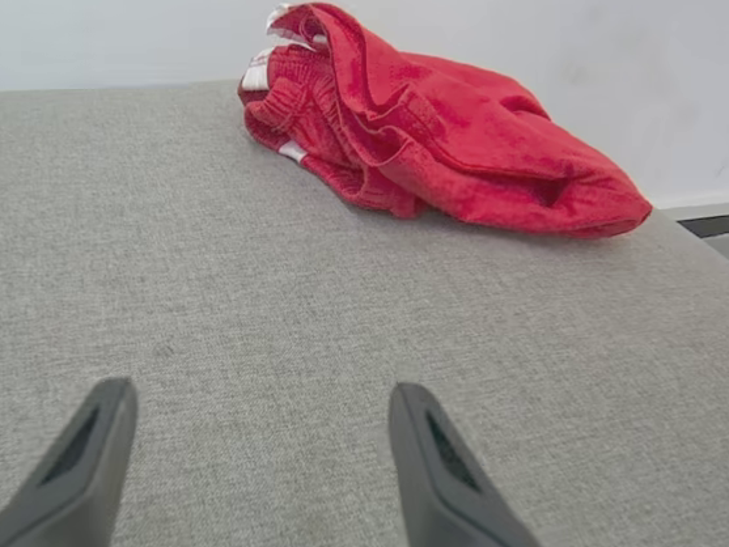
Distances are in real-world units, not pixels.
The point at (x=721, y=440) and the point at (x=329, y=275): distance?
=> about 14.4 centimetres
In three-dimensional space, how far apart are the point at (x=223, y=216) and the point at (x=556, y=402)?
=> about 14.8 centimetres
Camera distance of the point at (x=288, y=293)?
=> about 23.6 centimetres
